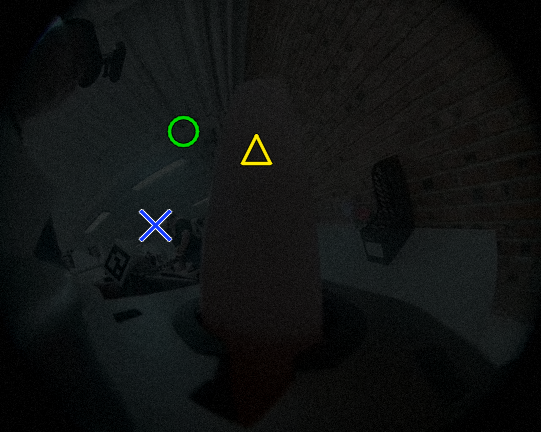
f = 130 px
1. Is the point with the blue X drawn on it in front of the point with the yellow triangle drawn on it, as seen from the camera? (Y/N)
N
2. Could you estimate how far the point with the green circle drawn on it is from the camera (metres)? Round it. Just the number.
1.6
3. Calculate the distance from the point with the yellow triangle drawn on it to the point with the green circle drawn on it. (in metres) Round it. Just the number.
2.4
